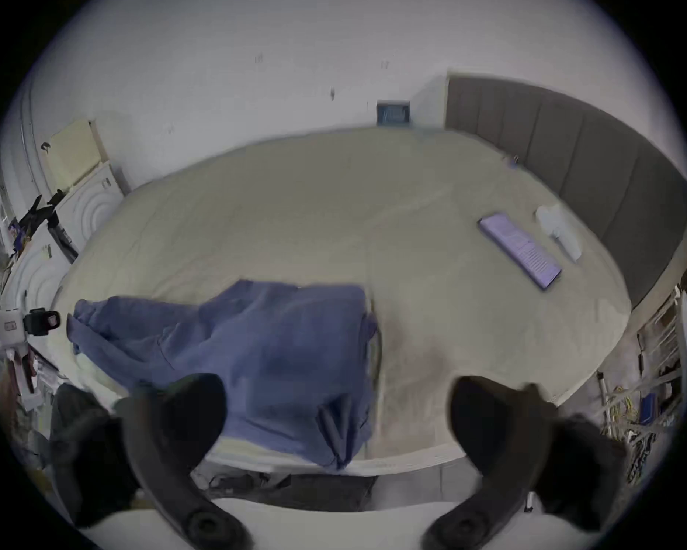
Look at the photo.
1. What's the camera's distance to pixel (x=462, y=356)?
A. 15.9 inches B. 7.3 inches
B
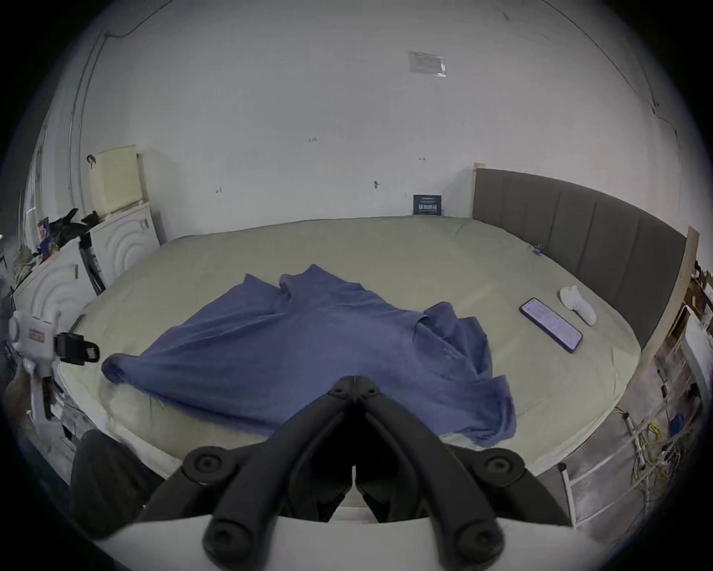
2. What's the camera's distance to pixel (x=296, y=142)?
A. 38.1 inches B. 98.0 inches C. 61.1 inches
A
